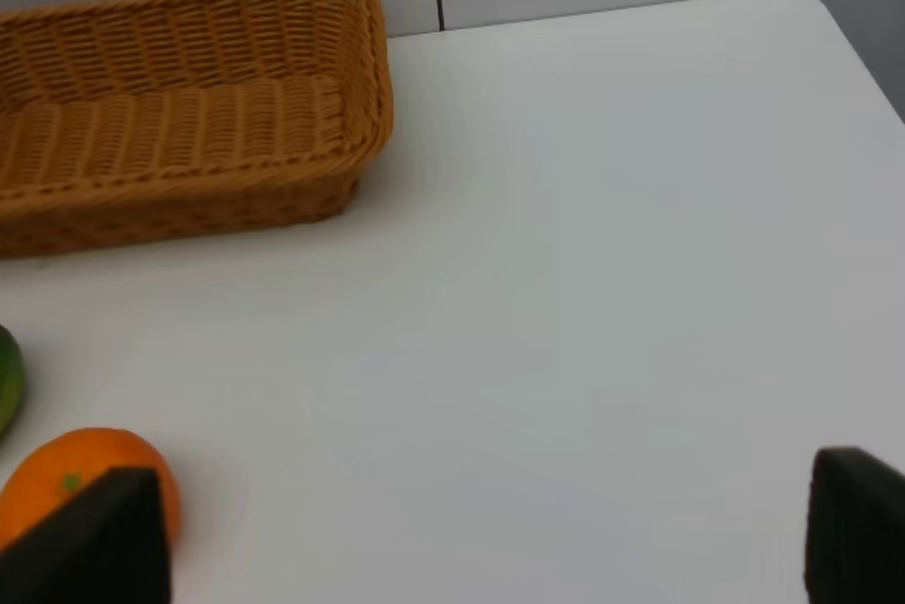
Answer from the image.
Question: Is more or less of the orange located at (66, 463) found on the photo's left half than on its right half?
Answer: More.

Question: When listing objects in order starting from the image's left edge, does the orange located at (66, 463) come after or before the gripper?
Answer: Before.

